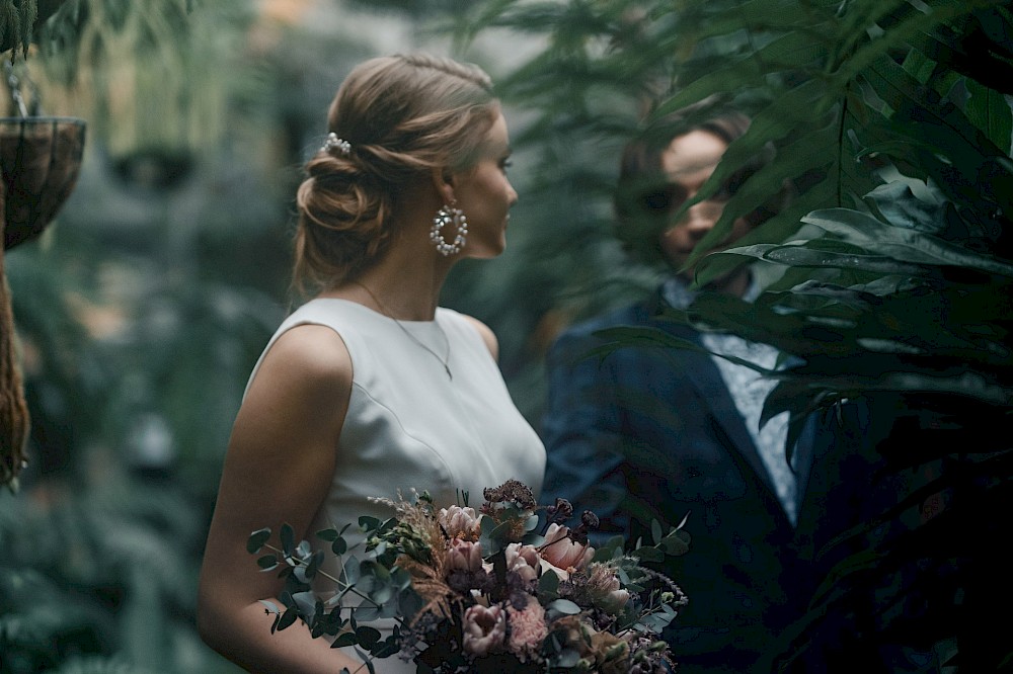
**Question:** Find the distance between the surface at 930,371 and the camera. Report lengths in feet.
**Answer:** 4.4 ft.

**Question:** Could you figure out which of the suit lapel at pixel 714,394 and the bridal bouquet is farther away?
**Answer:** The suit lapel.

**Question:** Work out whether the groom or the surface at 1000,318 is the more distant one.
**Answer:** The groom.

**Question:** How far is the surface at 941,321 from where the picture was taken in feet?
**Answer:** 4.5 ft.

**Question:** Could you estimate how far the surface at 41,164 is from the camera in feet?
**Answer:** 6.0 ft.

